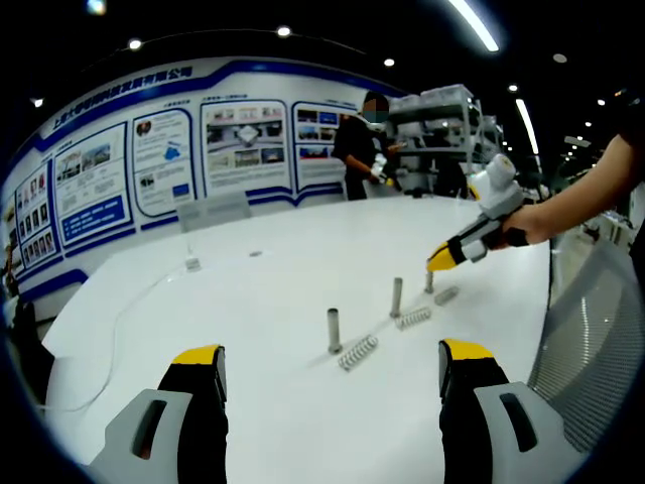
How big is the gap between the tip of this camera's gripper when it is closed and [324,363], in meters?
0.118

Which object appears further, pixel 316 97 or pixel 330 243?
pixel 316 97

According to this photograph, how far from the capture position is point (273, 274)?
427 mm

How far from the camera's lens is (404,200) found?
1.362 meters

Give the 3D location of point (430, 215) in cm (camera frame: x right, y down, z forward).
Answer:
(46.8, -14.6, 89.5)

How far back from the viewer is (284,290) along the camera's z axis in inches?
14.37

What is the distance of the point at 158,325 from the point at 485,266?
649mm

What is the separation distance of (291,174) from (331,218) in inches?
63.07

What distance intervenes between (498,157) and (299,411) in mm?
364

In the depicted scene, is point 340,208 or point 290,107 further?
point 290,107

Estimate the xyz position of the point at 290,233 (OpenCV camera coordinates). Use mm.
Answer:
(-130, -47, 725)

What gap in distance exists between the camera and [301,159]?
2.297m

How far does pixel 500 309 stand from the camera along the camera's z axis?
0.801 feet

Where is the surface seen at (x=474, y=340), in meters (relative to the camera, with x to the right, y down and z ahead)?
(0.183, 0.117, 0.204)

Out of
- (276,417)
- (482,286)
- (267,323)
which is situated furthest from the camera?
(482,286)

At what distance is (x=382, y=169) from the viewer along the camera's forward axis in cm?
144.3

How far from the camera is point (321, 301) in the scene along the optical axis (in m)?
0.328

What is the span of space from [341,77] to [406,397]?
3188mm

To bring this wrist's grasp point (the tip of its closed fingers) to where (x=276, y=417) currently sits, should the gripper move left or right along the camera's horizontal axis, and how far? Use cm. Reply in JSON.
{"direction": "left", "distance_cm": 5.1}

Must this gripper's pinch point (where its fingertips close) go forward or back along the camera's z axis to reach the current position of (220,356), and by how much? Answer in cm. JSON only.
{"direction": "back", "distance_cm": 2.8}

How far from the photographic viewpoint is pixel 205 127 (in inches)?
63.83

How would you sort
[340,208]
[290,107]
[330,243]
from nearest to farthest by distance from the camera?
[330,243] < [340,208] < [290,107]

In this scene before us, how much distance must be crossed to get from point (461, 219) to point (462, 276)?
0.579 metres

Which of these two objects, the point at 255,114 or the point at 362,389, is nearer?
the point at 362,389

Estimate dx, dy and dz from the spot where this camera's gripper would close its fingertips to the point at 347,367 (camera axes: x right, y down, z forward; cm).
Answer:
(1.6, 6.8, 8.4)

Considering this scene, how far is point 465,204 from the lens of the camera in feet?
3.989

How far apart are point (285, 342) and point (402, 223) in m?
0.656
